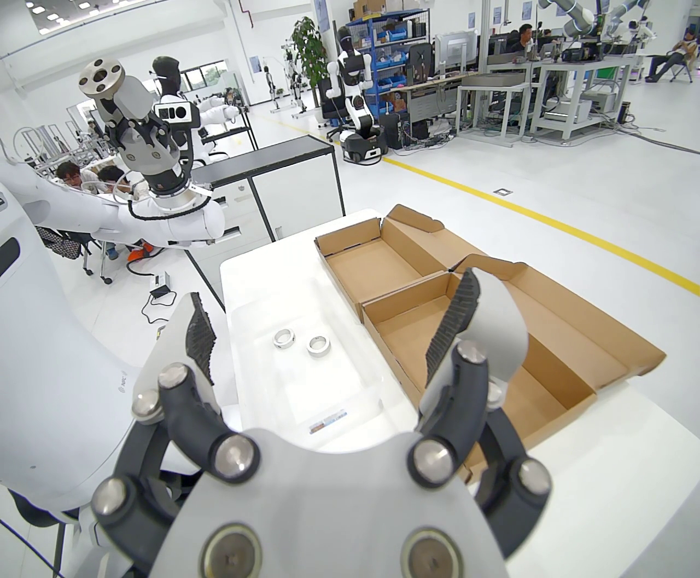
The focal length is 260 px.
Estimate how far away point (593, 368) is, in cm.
44.2
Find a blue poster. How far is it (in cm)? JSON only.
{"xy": [324, 17], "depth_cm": 426.2}
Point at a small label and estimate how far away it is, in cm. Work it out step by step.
Location: (341, 414)
Edge pixels: (309, 431), (346, 411)
Apparent span = √((346 − 309)² + (431 − 411)²) = 42 px
True span ≈ 6.7 cm
Depth = focal length × true span ÷ apparent span = 260 × 6.7 ÷ 42 = 41.5 cm
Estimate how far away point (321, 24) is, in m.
4.37
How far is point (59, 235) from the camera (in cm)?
195.0
